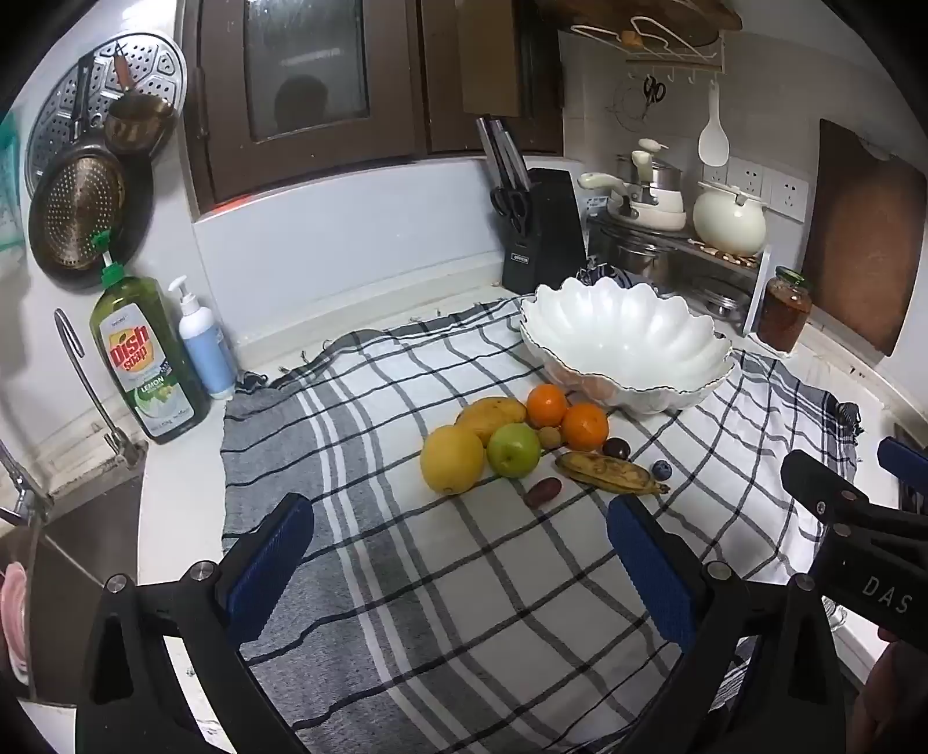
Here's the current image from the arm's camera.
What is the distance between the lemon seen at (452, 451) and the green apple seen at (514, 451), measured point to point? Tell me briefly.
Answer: Estimated: 5.3 cm.
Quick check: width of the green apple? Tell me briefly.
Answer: About 4.8 cm across.
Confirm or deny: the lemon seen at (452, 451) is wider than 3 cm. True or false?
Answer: True.
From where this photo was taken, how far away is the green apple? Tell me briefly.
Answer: Maybe 29.9 cm.
